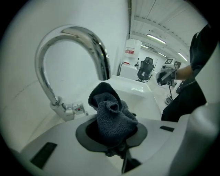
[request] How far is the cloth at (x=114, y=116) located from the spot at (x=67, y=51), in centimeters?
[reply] approximately 25.3 centimeters
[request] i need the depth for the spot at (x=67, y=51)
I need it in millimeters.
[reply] approximately 141 millimeters
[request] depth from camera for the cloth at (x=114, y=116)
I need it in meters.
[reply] approximately 0.069 meters
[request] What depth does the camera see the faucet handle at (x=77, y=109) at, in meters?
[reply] approximately 0.151 meters
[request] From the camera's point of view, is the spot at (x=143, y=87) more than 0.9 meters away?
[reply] no
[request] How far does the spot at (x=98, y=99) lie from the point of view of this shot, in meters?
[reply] approximately 0.095 meters
